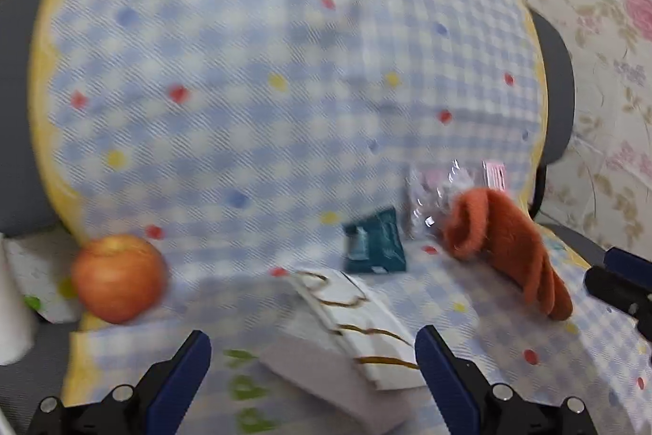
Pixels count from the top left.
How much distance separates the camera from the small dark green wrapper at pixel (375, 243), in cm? Somewhere near 26.4 cm.
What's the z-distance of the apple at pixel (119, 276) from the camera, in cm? It's 18.3 cm away.
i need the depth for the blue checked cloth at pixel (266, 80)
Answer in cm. I'd say 18.0 cm.
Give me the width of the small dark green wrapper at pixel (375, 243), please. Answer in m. Around 0.052 m, I'd say.
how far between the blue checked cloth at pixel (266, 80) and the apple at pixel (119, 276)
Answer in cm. It's about 17.9 cm.
